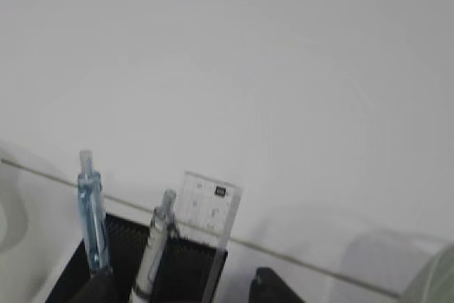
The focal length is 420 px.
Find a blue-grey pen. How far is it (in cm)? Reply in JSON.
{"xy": [90, 188], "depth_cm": 19.7}
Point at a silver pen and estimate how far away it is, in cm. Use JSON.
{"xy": [163, 214], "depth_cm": 20.7}
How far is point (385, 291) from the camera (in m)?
0.320
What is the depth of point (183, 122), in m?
0.418
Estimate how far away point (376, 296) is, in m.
0.317
